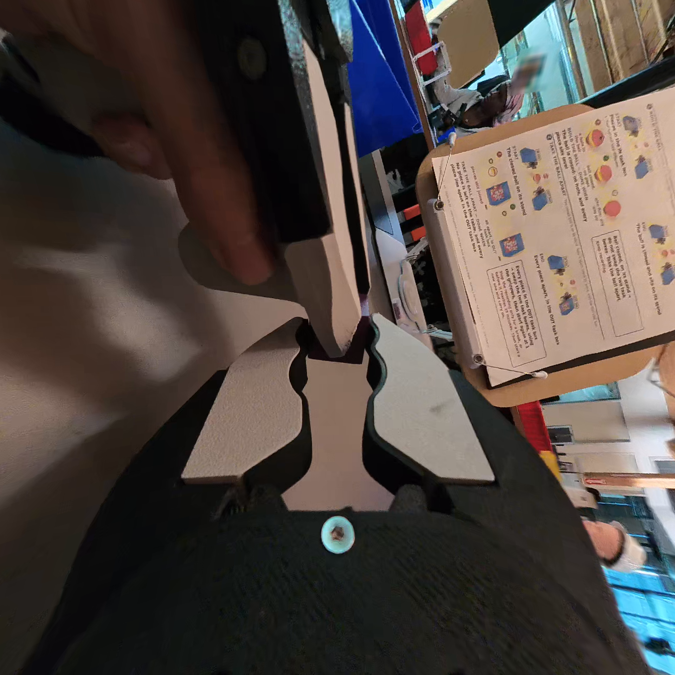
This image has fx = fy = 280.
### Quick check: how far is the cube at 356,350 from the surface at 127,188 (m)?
Between the cube at 356,350 and the surface at 127,188, the distance is 0.142 m.

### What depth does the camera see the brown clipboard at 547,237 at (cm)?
The brown clipboard at 547,237 appears at a camera distance of 34.5 cm.

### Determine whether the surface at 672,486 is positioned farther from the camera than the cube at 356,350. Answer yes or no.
yes

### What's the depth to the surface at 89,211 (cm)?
From the viewpoint of this photo, the surface at 89,211 is 12.8 cm away.

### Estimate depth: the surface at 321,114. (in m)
The surface at 321,114 is at a depth of 0.072 m.

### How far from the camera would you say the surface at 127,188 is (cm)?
Seen from the camera, the surface at 127,188 lies at a depth of 14.4 cm.

